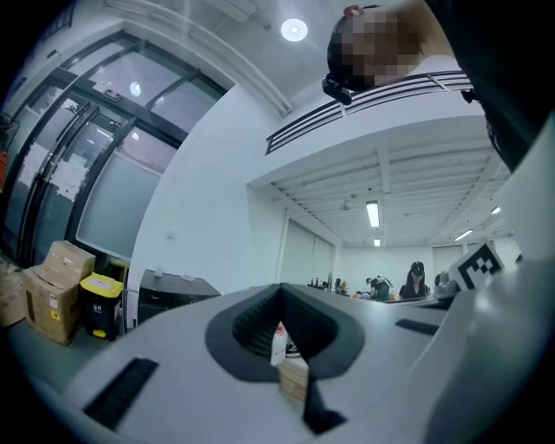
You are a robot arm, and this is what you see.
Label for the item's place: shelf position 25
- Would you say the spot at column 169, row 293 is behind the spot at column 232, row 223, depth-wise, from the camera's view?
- No
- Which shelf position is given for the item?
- Shelf position 25.
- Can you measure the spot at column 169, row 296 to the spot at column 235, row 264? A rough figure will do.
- Just about 4 feet.
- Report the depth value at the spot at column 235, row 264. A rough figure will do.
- That's 6 feet.
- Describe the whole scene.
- A wide fisheye view shows a bright indoor room with white walls, ceiling lights and dark-framed glass doors on the left. A black gripper is in the foreground over a pale surface, and someone with a blurred face leans in at the top right. Another person with dark hair is farther back in the room.
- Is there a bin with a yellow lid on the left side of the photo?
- Yes, a dark bin with a yellow lid stands on the left.
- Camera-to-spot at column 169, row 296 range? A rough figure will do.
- 2 feet, roughly.
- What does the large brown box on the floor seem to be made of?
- Cardboard.
